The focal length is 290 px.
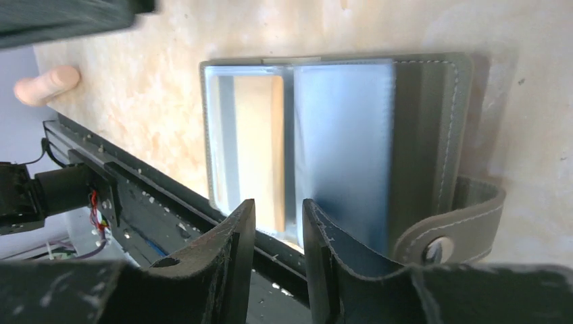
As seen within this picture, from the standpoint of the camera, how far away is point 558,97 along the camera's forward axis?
8.5 centimetres

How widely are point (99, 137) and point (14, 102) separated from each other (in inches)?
12.74

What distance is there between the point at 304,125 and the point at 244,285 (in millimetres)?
72

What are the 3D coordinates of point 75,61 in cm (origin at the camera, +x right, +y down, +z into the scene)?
(-28.3, -13.7, 38.6)

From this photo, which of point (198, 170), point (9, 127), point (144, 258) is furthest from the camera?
point (9, 127)

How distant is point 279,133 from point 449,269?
0.12 m

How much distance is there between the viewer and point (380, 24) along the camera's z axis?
0.12 m

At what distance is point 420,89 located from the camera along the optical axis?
0.10 meters

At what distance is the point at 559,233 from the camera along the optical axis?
92mm

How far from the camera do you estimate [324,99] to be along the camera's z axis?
120 millimetres

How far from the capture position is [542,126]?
0.09 metres

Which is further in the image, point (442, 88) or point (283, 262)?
point (283, 262)

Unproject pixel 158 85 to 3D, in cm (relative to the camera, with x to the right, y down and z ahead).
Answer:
(-10.9, -6.7, 24.7)

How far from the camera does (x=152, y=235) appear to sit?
330 millimetres

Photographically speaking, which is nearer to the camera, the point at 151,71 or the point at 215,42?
the point at 215,42

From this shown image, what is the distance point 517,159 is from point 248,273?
0.10 meters

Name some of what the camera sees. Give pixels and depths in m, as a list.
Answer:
- yellow-orange credit card (260,149): 0.161 m
- peach wooden peg (47,84): 0.395 m

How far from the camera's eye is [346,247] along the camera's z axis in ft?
0.28
